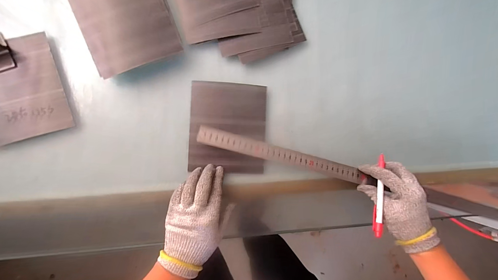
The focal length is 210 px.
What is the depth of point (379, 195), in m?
0.350
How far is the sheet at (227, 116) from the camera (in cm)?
37.0
